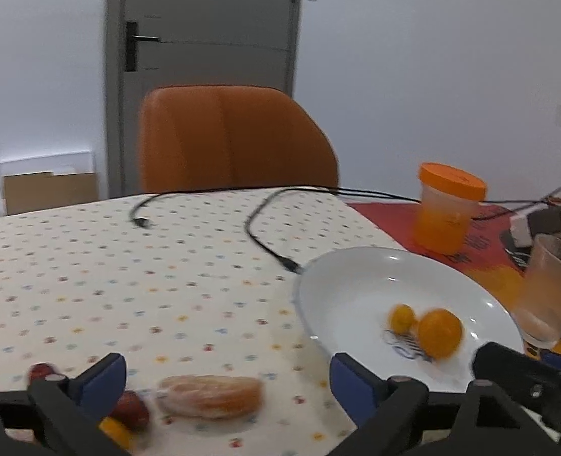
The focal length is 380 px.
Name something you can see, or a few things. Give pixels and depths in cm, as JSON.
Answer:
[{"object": "dotted tablecloth", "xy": [32, 276], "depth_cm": 31.6}]

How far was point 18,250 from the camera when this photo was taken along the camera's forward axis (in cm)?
35.6

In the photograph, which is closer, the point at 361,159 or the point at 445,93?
the point at 445,93

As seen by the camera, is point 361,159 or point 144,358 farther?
point 361,159

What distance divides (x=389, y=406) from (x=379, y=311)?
0.261 m

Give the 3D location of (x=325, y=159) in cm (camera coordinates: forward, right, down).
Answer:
(82.4, 10.2, -15.1)

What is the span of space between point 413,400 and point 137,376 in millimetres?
207

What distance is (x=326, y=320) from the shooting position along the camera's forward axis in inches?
11.74

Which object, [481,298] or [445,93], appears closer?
[481,298]

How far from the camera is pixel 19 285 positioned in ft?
0.986

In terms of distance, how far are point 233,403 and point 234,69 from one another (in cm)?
164.1

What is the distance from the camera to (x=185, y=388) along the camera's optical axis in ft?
0.684

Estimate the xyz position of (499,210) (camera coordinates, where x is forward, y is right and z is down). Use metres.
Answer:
(0.730, 0.485, -0.051)

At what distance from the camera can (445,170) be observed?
491 millimetres

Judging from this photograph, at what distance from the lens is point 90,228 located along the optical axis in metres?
0.423

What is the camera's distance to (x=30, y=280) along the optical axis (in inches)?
12.26

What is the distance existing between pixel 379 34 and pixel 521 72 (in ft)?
1.895

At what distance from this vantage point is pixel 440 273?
0.359 metres
